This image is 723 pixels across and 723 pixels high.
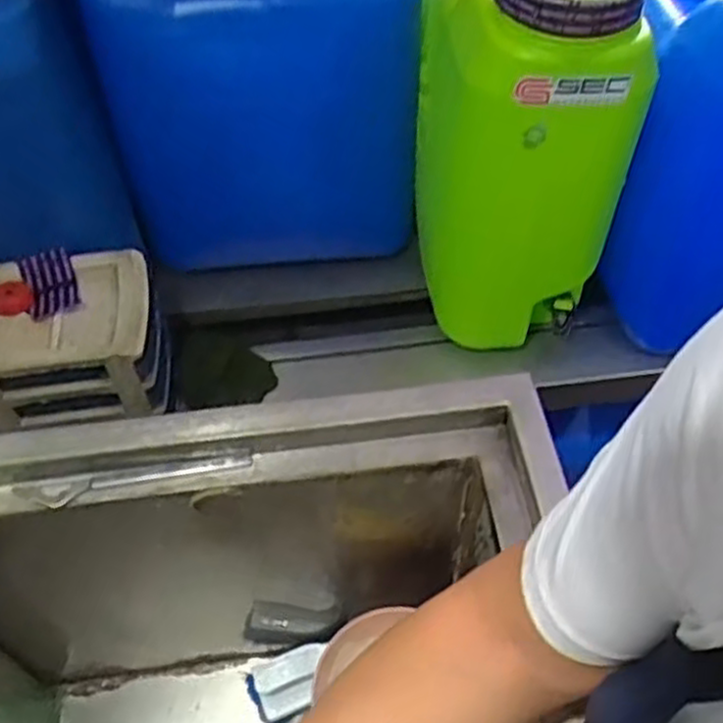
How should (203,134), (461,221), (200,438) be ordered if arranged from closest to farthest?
(200,438) < (461,221) < (203,134)

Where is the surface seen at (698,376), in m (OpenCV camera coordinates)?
(0.116, 0.005, 0.264)

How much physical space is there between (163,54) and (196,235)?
0.834ft

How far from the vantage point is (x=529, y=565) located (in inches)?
13.90

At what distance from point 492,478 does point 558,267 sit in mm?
397

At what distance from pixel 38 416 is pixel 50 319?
107 mm

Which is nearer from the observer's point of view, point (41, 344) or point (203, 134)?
point (41, 344)

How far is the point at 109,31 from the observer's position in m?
0.789

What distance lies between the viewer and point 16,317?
2.555ft

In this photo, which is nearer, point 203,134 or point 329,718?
point 329,718

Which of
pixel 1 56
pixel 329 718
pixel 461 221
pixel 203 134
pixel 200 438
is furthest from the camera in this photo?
pixel 203 134

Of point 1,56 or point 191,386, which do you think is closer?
point 1,56

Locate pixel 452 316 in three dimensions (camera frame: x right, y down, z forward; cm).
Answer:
(10.9, -5.4, 93.5)

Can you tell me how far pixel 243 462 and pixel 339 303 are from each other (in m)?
0.480

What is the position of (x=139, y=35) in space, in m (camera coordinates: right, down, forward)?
(-0.216, -0.319, 0.788)

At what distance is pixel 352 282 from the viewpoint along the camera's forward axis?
105.1 cm

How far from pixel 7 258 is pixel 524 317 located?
577mm

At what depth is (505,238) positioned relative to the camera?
0.839 metres

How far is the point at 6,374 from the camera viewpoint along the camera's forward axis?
0.754 metres

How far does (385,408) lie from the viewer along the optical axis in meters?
0.588

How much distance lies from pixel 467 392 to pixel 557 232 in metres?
0.328

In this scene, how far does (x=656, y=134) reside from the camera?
0.752m

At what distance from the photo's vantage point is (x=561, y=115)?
678 mm
